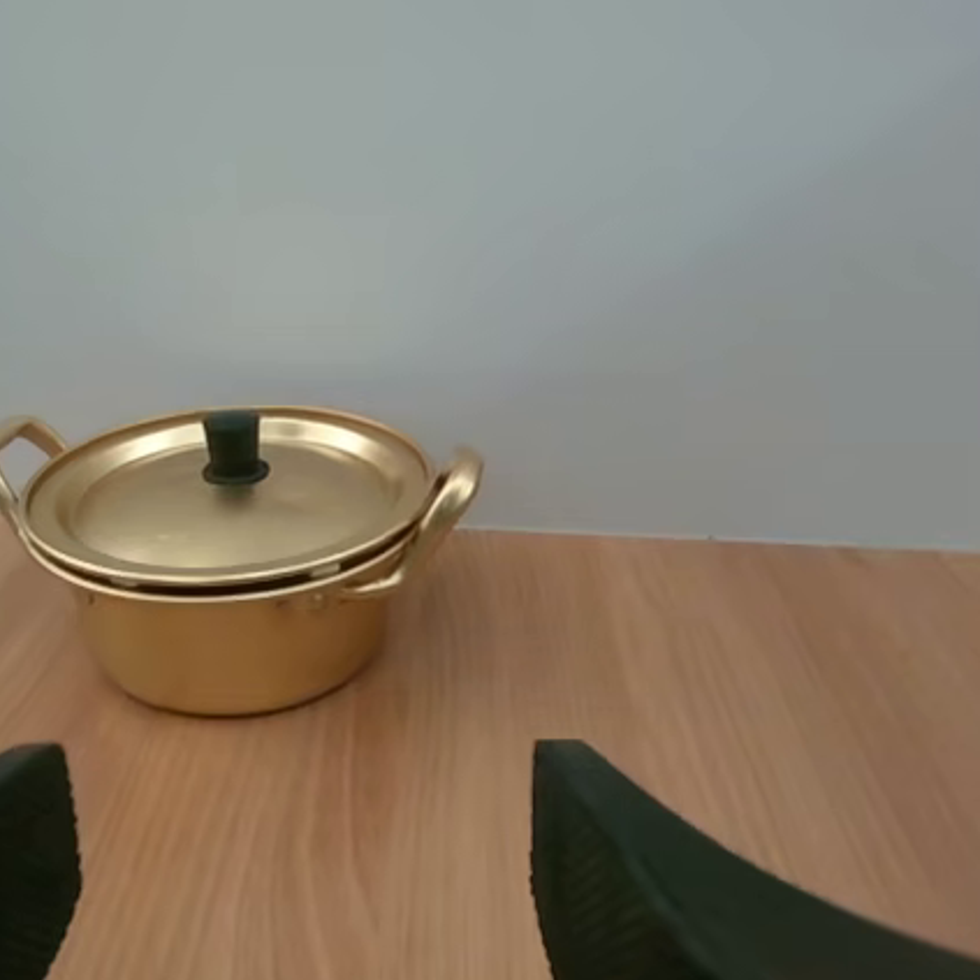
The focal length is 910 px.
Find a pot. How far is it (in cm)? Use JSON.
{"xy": [232, 547], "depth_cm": 32.9}
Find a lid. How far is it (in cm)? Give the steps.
Pixel: (202, 496)
Opposite edges: (24, 511), (428, 485)
Apparent size = sqrt((428 - 24)**2 + (511 - 485)**2) = 405 px
Physical size ~ 15.9 cm
Distance = focal length * physical size / apparent size = 910 * 15.9 / 405 = 35.7 cm
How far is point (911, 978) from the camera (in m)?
0.06
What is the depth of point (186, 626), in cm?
32.8
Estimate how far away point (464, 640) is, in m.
0.41
